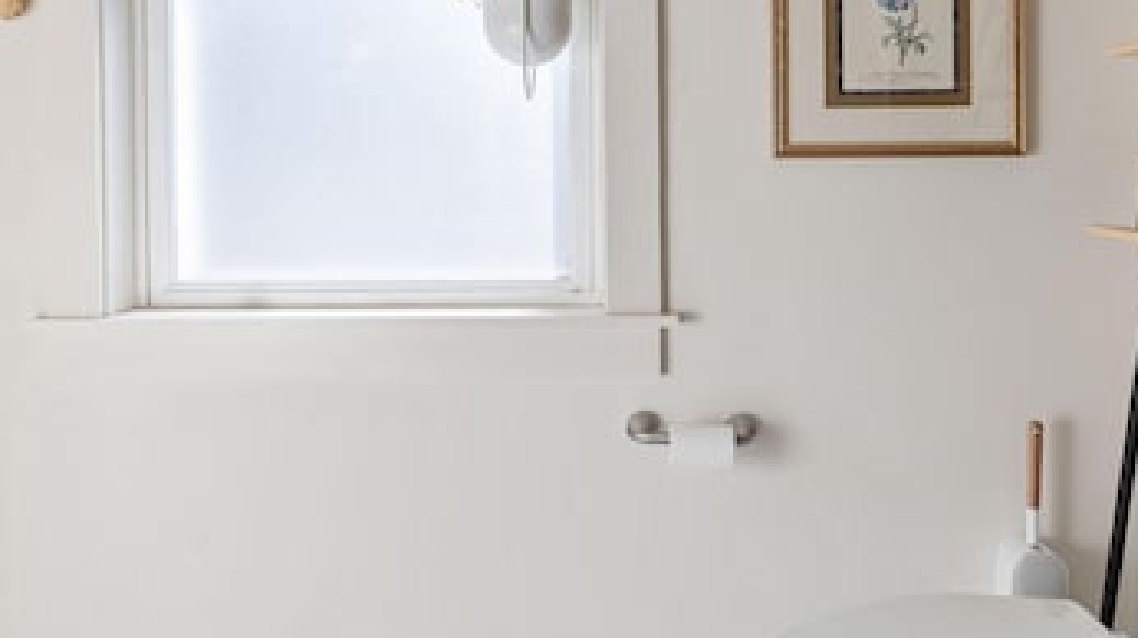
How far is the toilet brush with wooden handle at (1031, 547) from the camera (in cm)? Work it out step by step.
Endpoints: (1032, 419), (1031, 598)
Actual size ~ 28.2 cm
Apparent size = sqrt((1032 - 1031)**2 + (598 - 419)**2) = 179 px
Focal length ~ 1200 px
Depth = focal length * actual size / apparent size = 1200 * 28.2 / 179 = 189.1 cm
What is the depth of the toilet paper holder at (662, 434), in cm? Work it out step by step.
Endpoints: (624, 425), (760, 430)
Actual size ~ 22.1 cm
Apparent size = sqrt((760 - 624)**2 + (430 - 425)**2) = 136 px
Depth = focal length * actual size / apparent size = 1200 * 22.1 / 136 = 195.0 cm
